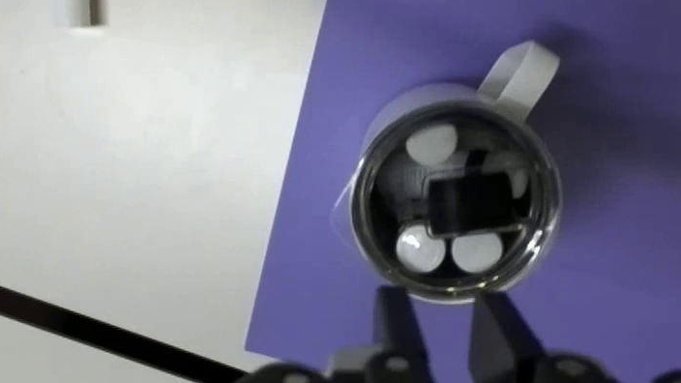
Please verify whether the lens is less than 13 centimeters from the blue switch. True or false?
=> I don't see any blue switch in this image.
